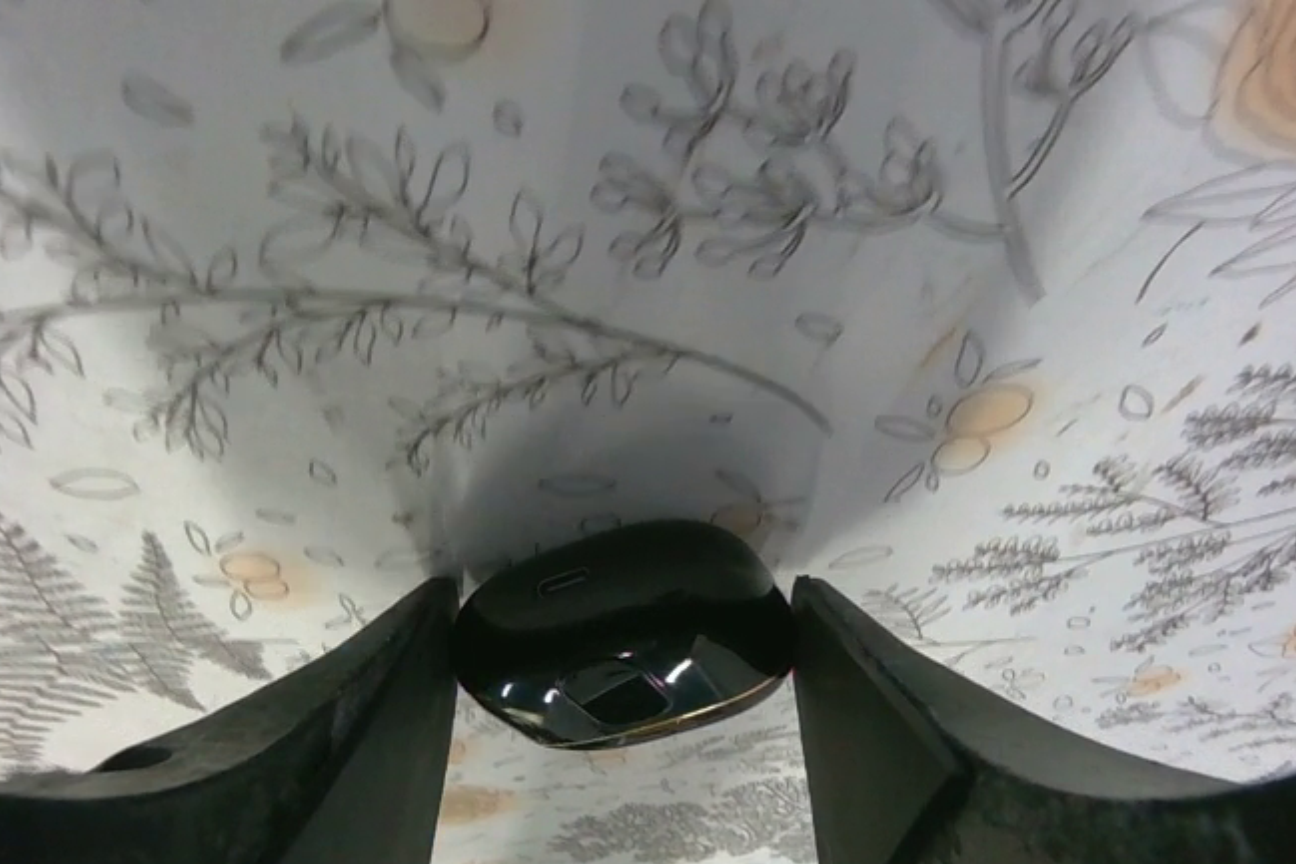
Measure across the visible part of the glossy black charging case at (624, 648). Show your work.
Real size ~ 3.4 cm
Edge pixels: (595, 537), (649, 739)
Size in pixels = sqrt((649 - 595)**2 + (739 - 537)**2) = 209 px
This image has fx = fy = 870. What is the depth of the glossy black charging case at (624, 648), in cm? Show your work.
Depth = focal length * real size / size in pixels = 870 * 3.4 / 209 = 14.2 cm
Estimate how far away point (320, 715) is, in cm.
8.5
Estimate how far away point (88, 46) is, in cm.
7.4
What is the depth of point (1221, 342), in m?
0.122
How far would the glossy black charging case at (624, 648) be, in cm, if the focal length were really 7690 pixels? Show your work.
Depth = focal length * real size / size in pixels = 7690 * 3.4 / 209 = 125.1 cm
